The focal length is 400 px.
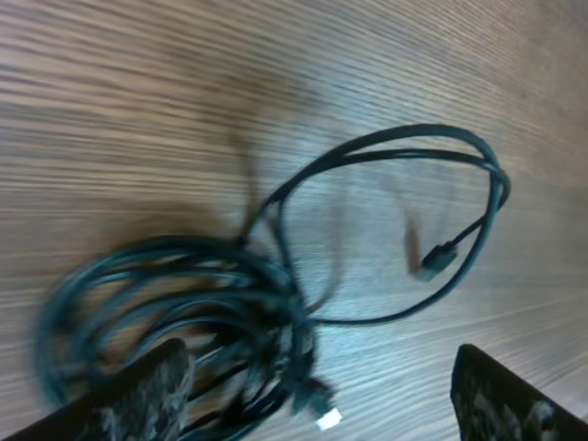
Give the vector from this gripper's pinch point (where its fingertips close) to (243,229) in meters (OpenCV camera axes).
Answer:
(-0.028, -0.030, 0.077)

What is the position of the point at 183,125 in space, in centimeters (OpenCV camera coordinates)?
(-3.9, -3.4, 14.5)

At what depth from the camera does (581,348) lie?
1.613ft

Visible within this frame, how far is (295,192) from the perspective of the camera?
0.587 ft

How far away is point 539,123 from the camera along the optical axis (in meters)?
0.261

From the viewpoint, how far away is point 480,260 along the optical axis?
0.920ft

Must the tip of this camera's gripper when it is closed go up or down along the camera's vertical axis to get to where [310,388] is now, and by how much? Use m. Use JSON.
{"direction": "down", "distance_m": 0.055}

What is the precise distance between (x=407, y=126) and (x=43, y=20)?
14.9cm

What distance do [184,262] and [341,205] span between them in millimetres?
78

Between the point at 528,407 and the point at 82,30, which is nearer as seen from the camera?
the point at 528,407

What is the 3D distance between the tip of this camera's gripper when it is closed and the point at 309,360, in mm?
116

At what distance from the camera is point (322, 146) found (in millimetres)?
178

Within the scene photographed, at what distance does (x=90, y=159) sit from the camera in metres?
0.134

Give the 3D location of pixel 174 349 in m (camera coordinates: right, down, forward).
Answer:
(-0.026, 0.028, 0.089)

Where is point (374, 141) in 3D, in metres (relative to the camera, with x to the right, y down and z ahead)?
(0.037, -0.036, 0.179)

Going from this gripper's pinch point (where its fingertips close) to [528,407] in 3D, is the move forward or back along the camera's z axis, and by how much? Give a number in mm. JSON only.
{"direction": "back", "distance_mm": 34}

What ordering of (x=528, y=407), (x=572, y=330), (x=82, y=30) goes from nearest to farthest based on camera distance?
(x=528, y=407), (x=82, y=30), (x=572, y=330)

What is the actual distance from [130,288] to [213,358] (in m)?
0.054

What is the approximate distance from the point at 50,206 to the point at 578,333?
563 mm

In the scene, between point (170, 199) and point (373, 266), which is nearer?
point (170, 199)

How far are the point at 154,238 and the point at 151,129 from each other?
0.133ft

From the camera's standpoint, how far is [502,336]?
0.346 m

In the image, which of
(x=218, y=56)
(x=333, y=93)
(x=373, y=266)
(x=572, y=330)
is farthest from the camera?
(x=572, y=330)

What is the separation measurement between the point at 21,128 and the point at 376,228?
6.21 inches

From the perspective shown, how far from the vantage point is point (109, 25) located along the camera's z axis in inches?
4.90

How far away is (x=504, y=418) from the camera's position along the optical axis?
2.64 inches
